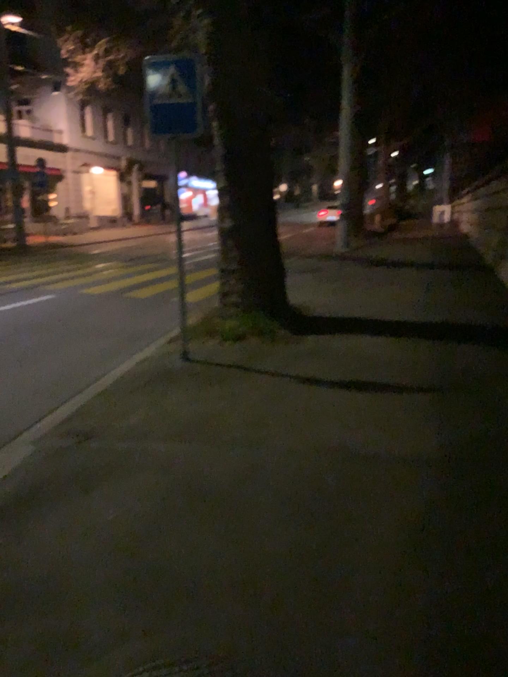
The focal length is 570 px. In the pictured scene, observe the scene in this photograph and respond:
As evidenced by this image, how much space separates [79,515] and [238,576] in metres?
1.03

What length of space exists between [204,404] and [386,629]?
2790 millimetres

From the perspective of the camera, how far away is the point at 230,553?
2.66 metres

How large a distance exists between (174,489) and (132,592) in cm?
90

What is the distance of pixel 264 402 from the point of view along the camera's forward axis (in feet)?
15.6

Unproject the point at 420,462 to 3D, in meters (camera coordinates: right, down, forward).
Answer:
(1.02, 0.80, 3.47)

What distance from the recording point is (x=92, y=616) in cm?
228

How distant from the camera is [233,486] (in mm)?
3289

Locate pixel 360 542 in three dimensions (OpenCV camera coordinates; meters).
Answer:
(0.51, 1.00, 2.70)

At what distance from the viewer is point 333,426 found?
13.7 feet

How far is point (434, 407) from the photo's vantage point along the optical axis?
4383 millimetres

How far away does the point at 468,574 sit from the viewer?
2430 mm

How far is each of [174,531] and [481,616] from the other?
4.71 feet

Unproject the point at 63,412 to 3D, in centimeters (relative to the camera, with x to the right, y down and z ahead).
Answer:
(-156, 67, 470)

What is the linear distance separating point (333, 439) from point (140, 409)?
65.5 inches

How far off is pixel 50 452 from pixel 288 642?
7.89 feet

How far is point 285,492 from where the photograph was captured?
3.20 metres

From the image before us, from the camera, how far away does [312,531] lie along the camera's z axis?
2.80 metres
